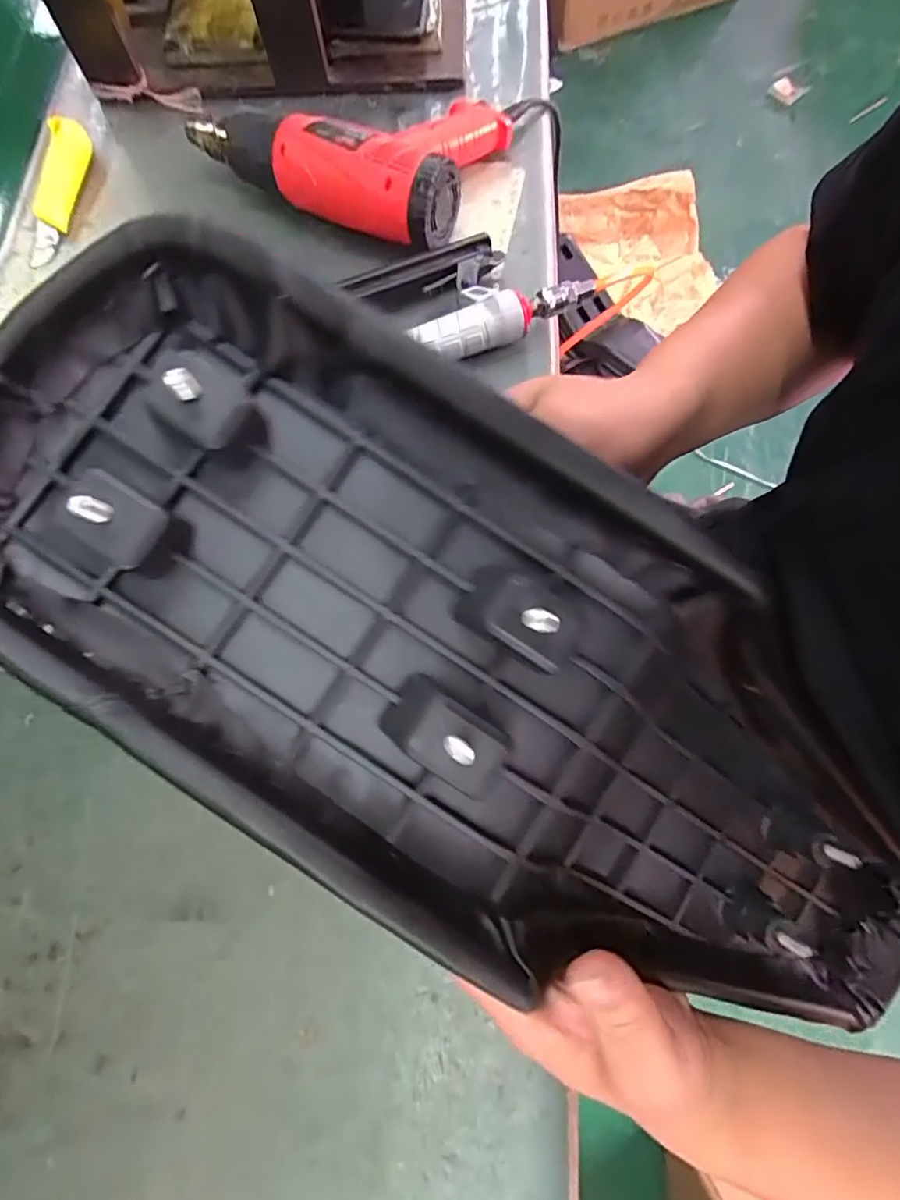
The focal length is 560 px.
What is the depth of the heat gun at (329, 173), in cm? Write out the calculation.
Opposite edges: (191, 142), (513, 125)
True size ≈ 30.2 cm
Size in pixels = √((513 − 191)² + (142 − 125)²) = 322 px
Distance from the camera = focal length × true size / size in pixels = 560 × 30.2 / 322 = 52.5 cm
